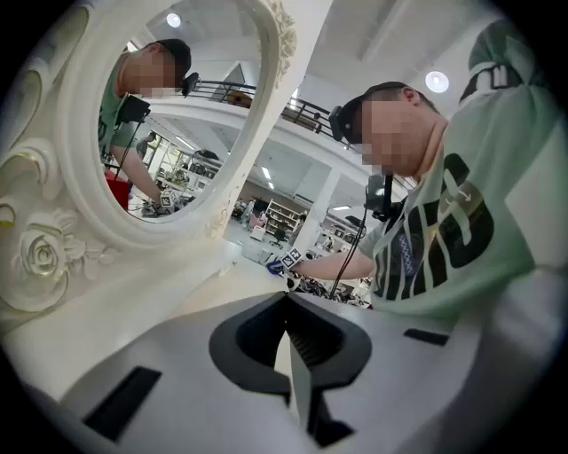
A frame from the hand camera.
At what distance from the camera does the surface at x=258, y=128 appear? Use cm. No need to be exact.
45cm
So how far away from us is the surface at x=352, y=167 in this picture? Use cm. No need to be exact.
244cm
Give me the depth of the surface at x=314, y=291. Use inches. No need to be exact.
93in
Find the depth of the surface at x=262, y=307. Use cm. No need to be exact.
8cm
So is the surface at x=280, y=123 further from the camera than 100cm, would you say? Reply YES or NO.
YES
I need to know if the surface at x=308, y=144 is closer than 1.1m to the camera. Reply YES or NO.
NO
